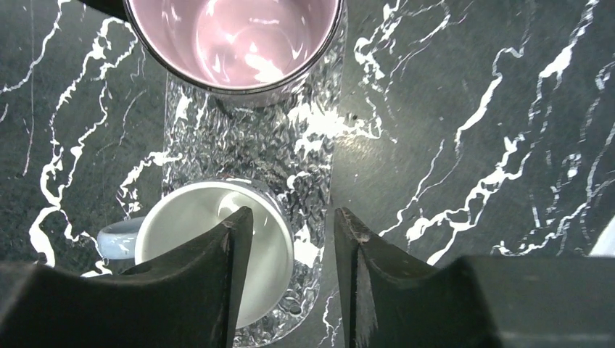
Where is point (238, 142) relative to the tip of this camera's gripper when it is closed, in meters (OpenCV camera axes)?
(-0.041, -0.042, 0.071)

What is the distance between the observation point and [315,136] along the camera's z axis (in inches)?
8.81

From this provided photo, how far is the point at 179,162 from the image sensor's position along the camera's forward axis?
219 mm

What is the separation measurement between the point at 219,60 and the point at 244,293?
151 mm

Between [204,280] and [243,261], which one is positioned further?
[243,261]

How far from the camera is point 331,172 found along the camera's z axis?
0.228 metres

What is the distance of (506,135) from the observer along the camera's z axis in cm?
23.6

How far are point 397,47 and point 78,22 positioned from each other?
0.215 metres

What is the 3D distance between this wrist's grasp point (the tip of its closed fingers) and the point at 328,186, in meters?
0.083

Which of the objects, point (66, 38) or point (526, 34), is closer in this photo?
point (66, 38)

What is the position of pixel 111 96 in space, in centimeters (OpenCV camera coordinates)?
(-13.4, -5.5, 21.1)

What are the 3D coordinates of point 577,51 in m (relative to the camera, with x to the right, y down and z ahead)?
(0.201, -0.094, 0.232)

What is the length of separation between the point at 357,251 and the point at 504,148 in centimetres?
20.4

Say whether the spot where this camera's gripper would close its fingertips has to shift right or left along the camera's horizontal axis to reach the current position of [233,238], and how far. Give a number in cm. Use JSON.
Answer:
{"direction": "left", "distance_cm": 1.9}

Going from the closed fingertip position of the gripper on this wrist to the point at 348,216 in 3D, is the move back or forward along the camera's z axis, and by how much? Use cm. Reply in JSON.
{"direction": "back", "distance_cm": 2.3}

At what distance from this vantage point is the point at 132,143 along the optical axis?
216 millimetres

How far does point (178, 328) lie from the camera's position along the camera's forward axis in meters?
0.065

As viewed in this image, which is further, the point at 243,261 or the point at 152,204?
the point at 152,204

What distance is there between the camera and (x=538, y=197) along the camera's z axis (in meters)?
0.244

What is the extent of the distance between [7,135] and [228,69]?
155mm

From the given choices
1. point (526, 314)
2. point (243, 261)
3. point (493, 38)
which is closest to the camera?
point (526, 314)

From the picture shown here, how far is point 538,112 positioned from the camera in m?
0.236

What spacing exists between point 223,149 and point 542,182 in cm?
24.5

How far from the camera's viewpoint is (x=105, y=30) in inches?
8.10

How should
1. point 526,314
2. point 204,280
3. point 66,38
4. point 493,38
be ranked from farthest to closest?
point 493,38
point 66,38
point 204,280
point 526,314

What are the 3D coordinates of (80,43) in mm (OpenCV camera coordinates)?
(-150, -89, 206)

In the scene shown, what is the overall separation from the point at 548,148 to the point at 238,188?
0.242 m
